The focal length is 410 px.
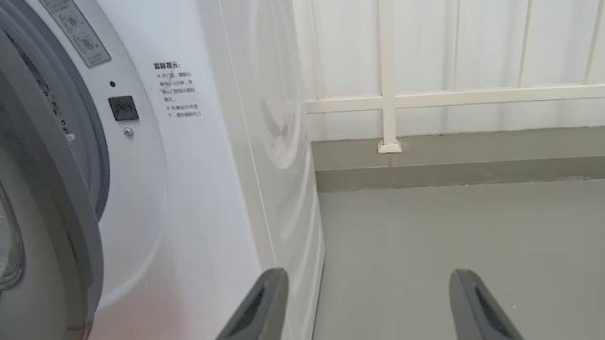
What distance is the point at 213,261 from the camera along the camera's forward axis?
0.452 m

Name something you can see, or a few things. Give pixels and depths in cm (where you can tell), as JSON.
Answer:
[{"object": "door", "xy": [47, 189]}, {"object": "white railing", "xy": [491, 91], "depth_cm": 125.3}]

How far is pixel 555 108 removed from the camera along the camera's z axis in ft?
4.404

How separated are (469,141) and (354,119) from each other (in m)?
0.389

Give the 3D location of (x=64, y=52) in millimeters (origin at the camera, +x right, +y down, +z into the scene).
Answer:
(-209, -101, 409)

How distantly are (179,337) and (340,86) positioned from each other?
104.8 centimetres

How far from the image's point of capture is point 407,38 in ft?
4.348

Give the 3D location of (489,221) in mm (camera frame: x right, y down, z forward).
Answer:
(479, 127, 1007)

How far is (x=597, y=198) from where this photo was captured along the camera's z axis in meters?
1.029

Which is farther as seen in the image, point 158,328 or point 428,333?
point 428,333

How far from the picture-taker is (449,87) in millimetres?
1352

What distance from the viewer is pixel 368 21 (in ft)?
4.308

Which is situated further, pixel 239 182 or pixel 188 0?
pixel 239 182

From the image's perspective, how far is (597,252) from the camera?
82.4 centimetres

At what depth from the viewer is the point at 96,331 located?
1.698 feet

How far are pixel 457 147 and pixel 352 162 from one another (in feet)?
1.133

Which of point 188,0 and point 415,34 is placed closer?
point 188,0

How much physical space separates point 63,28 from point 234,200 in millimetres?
203
